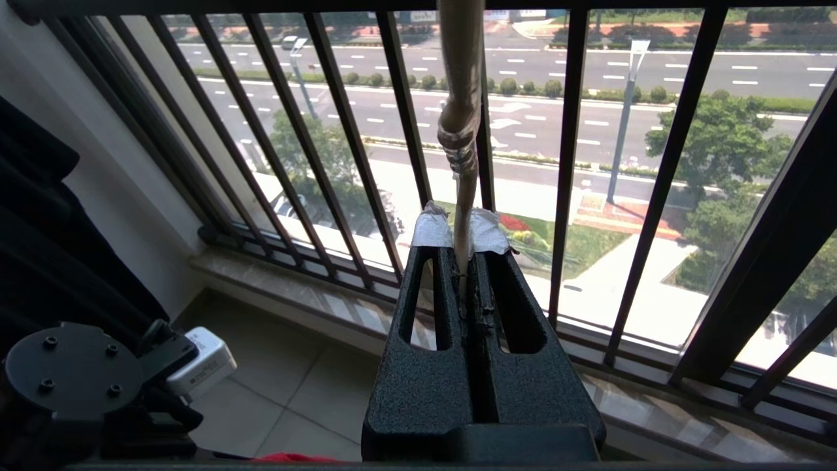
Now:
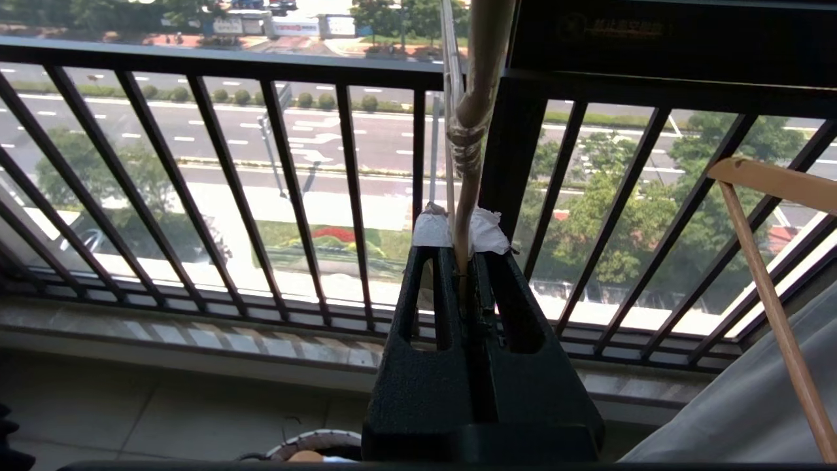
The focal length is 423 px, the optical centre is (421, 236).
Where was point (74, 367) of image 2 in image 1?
[260, 319]
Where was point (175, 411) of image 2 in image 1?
[334, 381]
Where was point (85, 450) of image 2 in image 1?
[259, 397]
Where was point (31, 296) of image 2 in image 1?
[234, 250]
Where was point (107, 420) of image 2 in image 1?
[278, 374]
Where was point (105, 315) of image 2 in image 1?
[286, 277]
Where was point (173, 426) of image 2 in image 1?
[330, 396]
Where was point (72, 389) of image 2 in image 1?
[256, 338]
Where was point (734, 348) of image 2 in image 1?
out of view
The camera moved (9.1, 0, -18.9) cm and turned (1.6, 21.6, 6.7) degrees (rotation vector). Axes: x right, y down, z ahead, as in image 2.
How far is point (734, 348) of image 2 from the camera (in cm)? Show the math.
Match in image 1: out of view, so can't triangulate
Depth ≈ 112.5 cm
